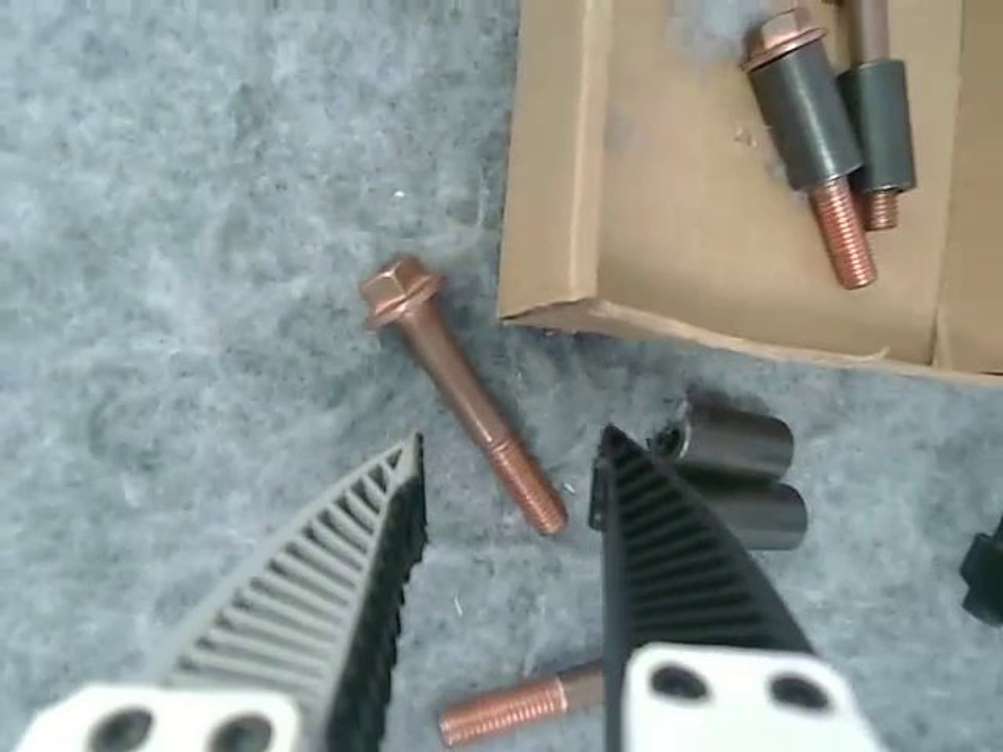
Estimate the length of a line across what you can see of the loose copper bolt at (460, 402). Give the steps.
True size ≈ 6.4 cm
Edge pixels: (385, 265), (514, 502)
Size in the image = √((514 − 385)² + (502 − 265)²) = 270 px
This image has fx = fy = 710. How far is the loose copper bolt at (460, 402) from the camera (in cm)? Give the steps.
Distance from the camera = focal length × true size / size in the image = 710 × 6.4 / 270 = 16.8 cm
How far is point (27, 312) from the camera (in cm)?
14.3
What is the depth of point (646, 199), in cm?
18.7
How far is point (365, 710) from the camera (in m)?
0.09
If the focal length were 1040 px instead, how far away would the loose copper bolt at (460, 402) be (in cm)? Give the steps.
Distance from the camera = focal length × true size / size in the image = 1040 × 6.4 / 270 = 24.7 cm
